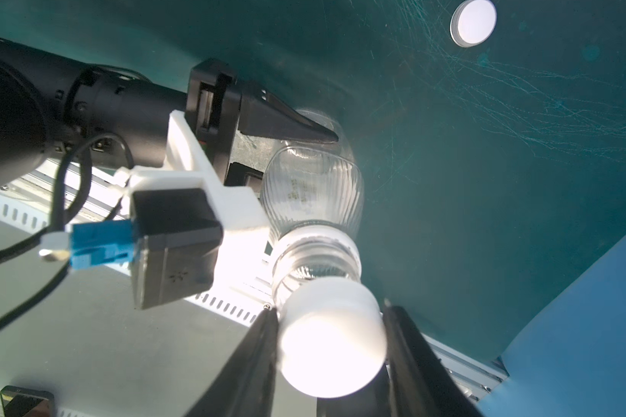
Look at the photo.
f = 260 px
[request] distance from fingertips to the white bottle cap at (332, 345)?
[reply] 0.4 in
